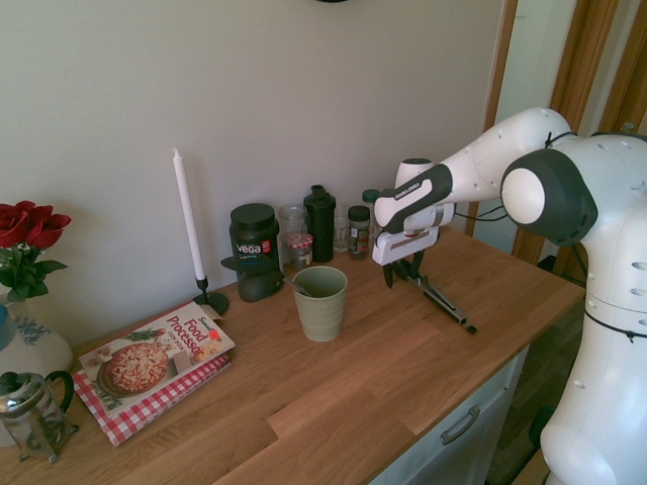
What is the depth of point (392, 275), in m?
1.05
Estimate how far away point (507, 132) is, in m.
0.56
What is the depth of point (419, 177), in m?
0.73
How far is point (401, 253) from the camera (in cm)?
101.5
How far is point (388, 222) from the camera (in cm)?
83.3
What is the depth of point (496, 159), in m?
0.58
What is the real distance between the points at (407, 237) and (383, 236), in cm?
6.7
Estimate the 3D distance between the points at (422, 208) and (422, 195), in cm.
3.1
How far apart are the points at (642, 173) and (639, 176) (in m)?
0.006
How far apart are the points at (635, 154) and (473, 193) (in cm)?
23.0
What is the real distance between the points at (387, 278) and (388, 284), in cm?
2.0
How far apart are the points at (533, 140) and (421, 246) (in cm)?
53.3
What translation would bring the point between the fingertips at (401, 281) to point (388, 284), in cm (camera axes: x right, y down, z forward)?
-4.1, 0.5, -3.0
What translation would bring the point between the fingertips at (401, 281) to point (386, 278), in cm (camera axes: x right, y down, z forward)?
-4.7, -1.1, -3.5
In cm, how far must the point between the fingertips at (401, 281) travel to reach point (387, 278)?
6.2
